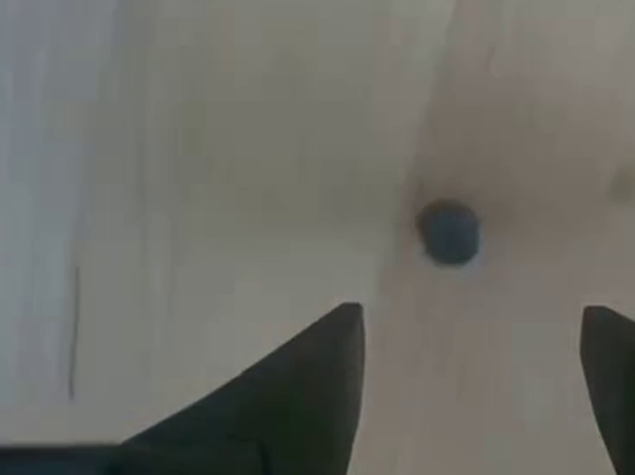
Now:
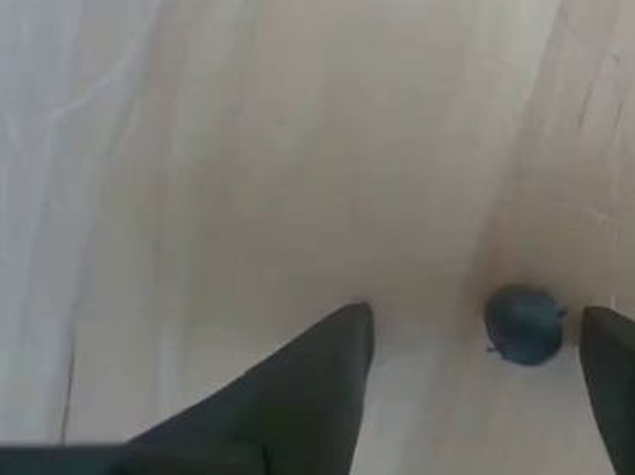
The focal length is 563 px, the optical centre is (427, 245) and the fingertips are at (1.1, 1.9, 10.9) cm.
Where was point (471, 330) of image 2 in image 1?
[408, 237]
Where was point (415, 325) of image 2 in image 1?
[362, 232]
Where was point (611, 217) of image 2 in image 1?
[517, 138]
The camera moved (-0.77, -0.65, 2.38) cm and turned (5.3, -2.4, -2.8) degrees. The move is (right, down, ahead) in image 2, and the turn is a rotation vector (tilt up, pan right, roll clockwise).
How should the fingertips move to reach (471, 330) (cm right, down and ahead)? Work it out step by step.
Match in image 1: (408, 237)
Lens distortion: small
Corrected for the turn = (408, 237) rotated by (-5.3, 2.4, 2.8) degrees = (431, 289)
Shift in y = 289 - 330 = -41 px
Pixels from centre = 289 - 245 = 44 px
Depth = (focal length × move down - pixels from centre × move ahead) / shift = (563 × (-0.65) - 44 × 2.38) / (-41) = (-365.95 - 104.72) / (-41) = -470.67 / (-41) = 11.5 cm
Right of the camera = (x - centre x) × depth / focal length = (471 - 427) × 11.5 / 563 = 0.9 cm
Down from the camera = (y - centre y) × depth / focal length = (330 - 245) × 11.5 / 563 = 1.7 cm
Offset = (right, down, depth) - fingertips = (0.9, 1.7, 11.5) - (1.1, 1.9, 10.9) = (-0.2, -0.2, 0.6) cm
Between the fingers? maybe
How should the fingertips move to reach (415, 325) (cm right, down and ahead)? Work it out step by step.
Match in image 1: (362, 232)
Lens distortion: small
Corrected for the turn = (362, 232) rotated by (-5.3, 2.4, 2.8) degrees = (385, 281)
Shift in y = 281 - 325 = -44 px
Pixels from centre = 281 - 245 = 36 px
Depth = (focal length × move down - pixels from centre × move ahead) / shift = (563 × (-0.65) - 36 × 2.38) / (-44) = (-365.95 - 85.68) / (-44) = -451.63 / (-44) = 10.3 cm
Right of the camera = (x - centre x) × depth / focal length = (415 - 427) × 10.3 / 563 = -0.2 cm
Down from the camera = (y - centre y) × depth / focal length = (325 - 245) × 10.3 / 563 = 1.5 cm
Offset = (right, down, depth) - fingertips = (-0.2, 1.5, 10.3) - (1.1, 1.9, 10.9) = (-1.3, -0.4, -0.6) cm
Between the fingers? yes
